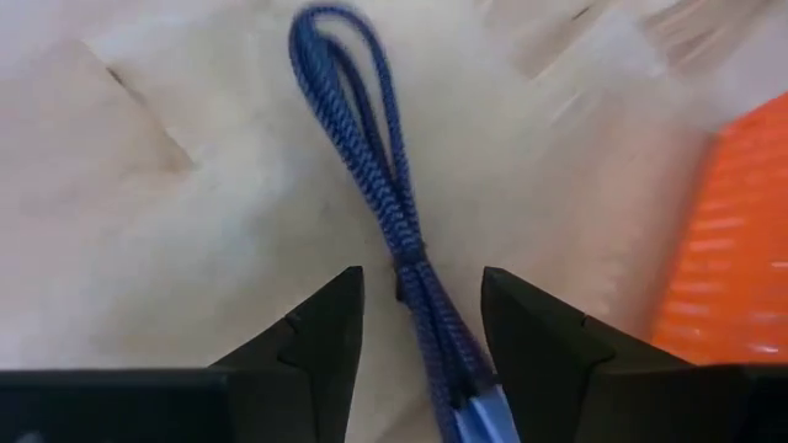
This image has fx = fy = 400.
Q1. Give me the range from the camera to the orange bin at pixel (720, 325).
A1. 104 mm.

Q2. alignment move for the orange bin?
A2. 76 mm to the right, then 7 mm down.

